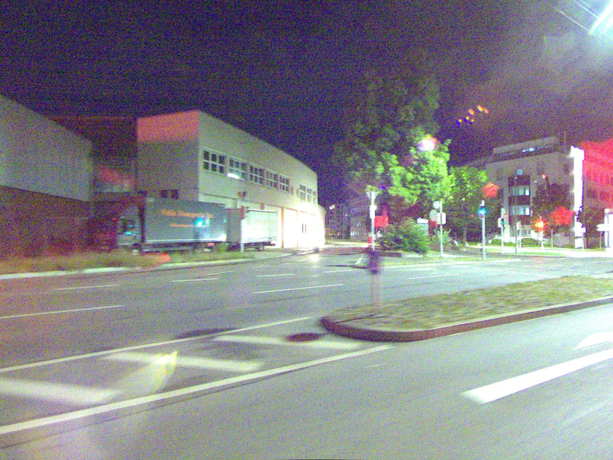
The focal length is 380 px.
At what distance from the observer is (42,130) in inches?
1114

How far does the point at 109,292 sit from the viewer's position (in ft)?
30.1

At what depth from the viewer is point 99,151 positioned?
3910cm

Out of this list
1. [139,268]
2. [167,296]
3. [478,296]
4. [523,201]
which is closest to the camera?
[478,296]

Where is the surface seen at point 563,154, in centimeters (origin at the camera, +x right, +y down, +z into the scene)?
(4684, -1323, 6716)

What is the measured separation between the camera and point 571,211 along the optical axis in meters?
66.4

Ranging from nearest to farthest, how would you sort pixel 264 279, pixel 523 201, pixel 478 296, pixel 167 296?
pixel 478 296 < pixel 167 296 < pixel 264 279 < pixel 523 201

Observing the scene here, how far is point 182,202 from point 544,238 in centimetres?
6269

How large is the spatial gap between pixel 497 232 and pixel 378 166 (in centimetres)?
6326

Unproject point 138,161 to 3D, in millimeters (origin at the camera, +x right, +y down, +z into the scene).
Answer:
(-14987, -5875, 34405)

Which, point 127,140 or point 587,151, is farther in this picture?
point 587,151

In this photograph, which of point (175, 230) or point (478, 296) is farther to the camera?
point (175, 230)

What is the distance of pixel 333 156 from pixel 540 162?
5468 cm

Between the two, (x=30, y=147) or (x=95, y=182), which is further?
(x=95, y=182)

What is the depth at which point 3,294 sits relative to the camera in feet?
29.3

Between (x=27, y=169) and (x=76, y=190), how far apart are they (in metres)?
6.14

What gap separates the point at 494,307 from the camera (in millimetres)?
6731

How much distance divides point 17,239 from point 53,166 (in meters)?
6.50

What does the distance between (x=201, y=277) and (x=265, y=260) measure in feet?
26.4

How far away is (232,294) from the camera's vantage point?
29.4 feet

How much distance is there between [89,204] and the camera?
34435 mm

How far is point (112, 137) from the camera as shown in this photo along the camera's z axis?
1396 inches

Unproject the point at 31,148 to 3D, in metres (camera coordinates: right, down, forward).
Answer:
(-19.09, -5.43, 27.02)
